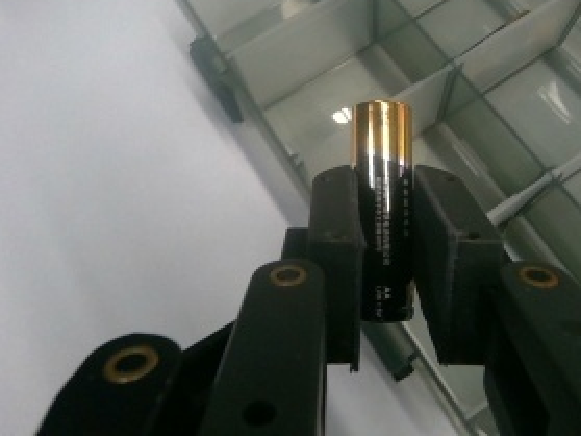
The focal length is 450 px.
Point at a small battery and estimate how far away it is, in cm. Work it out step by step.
Position in the image: (382, 117)
Edge pixels: (382, 101), (382, 320)
Size in pixels = 320 - 101 = 219 px
Physical size ~ 4.7 cm
Distance from the camera = focal length * physical size / size in pixels = 450 * 4.7 / 219 = 9.7 cm
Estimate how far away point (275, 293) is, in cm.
6.7
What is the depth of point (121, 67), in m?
0.21
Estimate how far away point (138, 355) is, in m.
0.06
